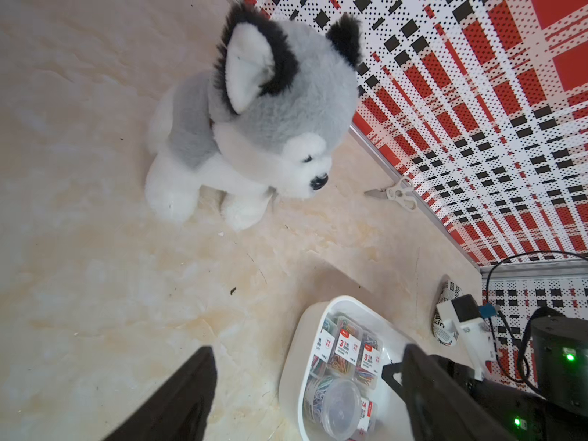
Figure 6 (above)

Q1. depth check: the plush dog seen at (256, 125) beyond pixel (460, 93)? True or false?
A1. false

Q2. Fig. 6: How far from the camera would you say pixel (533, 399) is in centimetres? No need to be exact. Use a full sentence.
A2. The estimated depth of pixel (533, 399) from the camera is 23 cm.

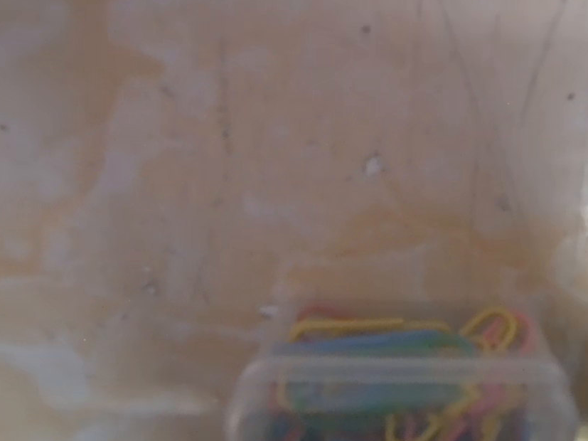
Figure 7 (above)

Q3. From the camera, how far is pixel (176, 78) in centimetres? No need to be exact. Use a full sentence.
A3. The camera's distance to pixel (176, 78) comes out to 8 cm.

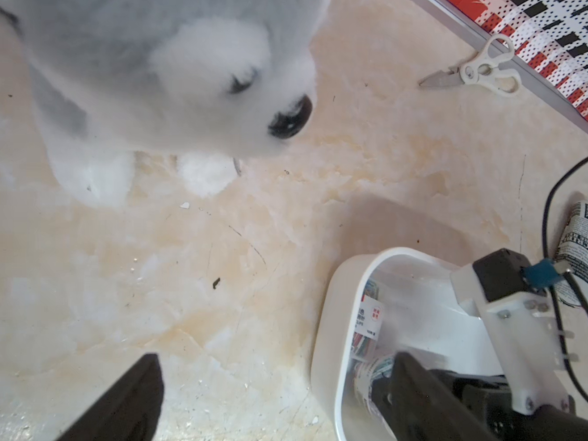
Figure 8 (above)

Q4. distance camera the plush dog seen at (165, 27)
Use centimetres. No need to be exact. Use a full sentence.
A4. Along the camera's viewing axis, the plush dog seen at (165, 27) is 6 cm out.

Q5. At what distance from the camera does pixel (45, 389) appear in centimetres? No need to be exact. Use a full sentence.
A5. The range from the camera to pixel (45, 389) is 21 cm.

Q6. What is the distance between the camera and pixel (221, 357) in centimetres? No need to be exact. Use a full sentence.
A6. Seen from the camera, pixel (221, 357) lies at a depth of 26 cm.

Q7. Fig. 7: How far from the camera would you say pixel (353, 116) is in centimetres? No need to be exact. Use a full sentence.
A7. Pixel (353, 116) has a depth from the camera of 8 cm.

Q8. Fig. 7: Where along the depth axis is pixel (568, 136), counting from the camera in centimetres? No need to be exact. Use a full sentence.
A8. Relative to the camera, pixel (568, 136) sits at a depth of 7 cm.

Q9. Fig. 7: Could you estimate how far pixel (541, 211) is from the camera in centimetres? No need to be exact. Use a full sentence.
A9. The picture puts pixel (541, 211) at a depth of 7 cm.

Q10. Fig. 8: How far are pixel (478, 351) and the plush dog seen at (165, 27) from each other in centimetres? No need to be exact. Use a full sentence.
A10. The vector from pixel (478, 351) to the plush dog seen at (165, 27) has a length of 44 cm.

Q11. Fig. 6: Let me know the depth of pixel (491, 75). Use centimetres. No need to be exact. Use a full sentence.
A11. The picture puts pixel (491, 75) at a depth of 40 cm.

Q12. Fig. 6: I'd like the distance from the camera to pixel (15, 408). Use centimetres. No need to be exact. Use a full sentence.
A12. The picture puts pixel (15, 408) at a depth of 20 cm.

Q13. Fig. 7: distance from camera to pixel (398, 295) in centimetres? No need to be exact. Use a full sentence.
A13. The picture puts pixel (398, 295) at a depth of 9 cm.

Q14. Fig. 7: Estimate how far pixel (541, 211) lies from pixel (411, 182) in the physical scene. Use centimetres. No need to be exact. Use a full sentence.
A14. In the real scene, pixel (411, 182) and pixel (541, 211) are separated by 2 cm, point to point.

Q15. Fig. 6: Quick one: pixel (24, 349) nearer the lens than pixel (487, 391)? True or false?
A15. true

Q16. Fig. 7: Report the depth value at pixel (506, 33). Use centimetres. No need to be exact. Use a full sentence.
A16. Pixel (506, 33) has a depth from the camera of 6 cm.

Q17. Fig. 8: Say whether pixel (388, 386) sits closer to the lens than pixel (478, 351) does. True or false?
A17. true

